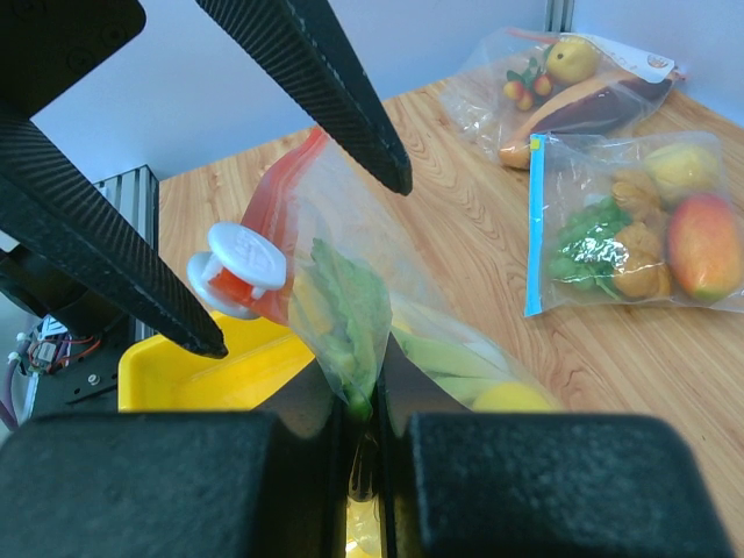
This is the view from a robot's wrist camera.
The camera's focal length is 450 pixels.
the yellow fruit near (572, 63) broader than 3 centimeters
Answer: Yes.
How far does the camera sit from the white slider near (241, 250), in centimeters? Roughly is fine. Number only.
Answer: 7
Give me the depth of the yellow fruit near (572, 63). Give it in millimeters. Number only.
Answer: 562
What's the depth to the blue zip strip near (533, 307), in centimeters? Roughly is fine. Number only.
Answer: 40
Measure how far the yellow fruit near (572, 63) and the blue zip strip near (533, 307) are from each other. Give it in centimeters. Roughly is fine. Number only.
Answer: 36
